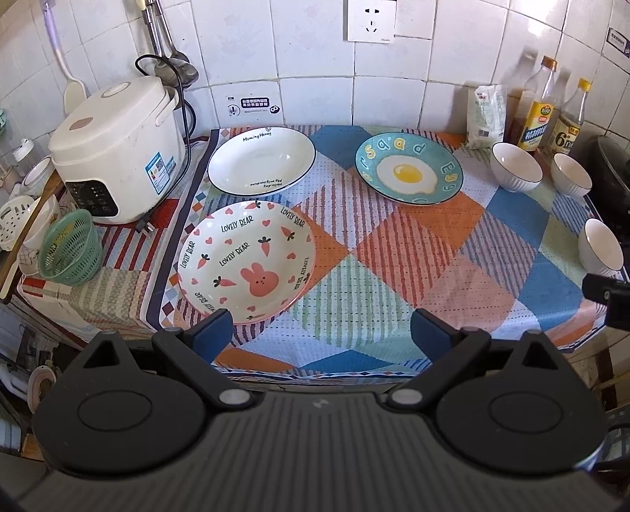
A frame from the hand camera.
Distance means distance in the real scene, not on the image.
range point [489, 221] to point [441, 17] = 15 in
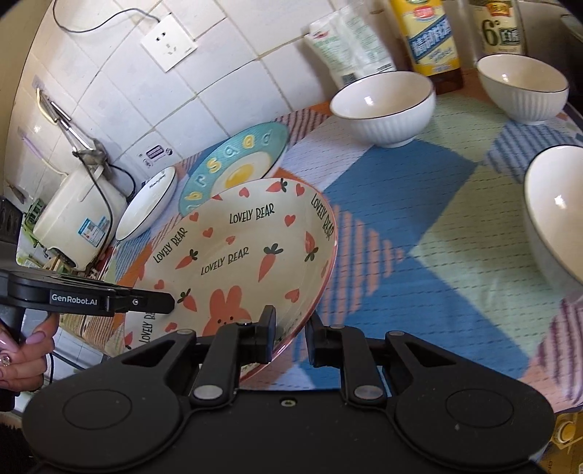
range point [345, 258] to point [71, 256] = 26 in
